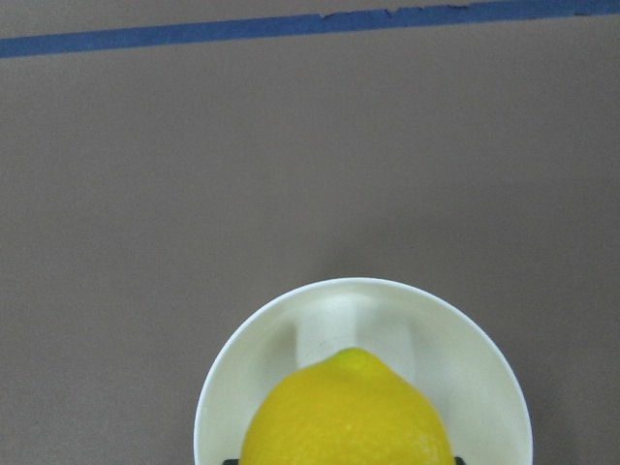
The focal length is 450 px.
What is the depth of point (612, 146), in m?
0.21
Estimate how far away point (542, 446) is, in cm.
20.2
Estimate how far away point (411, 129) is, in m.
0.21
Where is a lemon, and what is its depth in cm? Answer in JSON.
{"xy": [343, 411], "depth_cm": 14.6}
